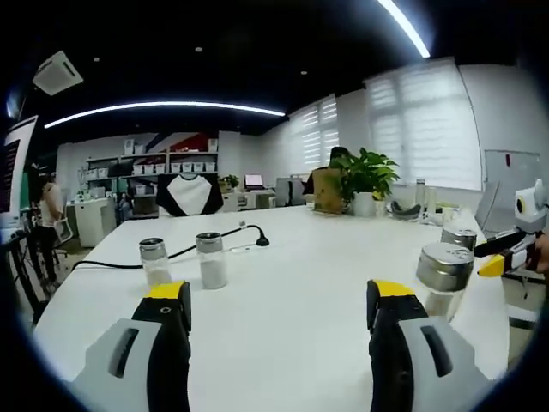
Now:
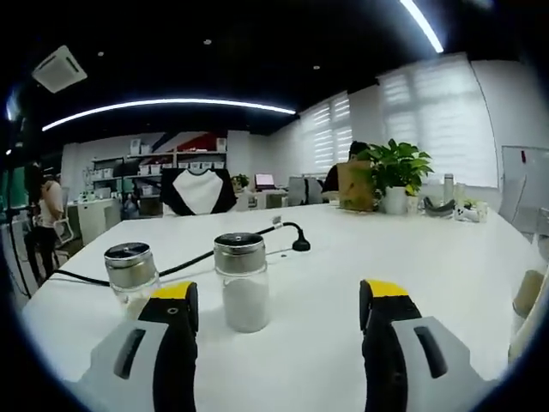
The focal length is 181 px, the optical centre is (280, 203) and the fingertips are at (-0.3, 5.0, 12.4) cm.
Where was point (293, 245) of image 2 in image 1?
[257, 241]
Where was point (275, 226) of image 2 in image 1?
[242, 227]
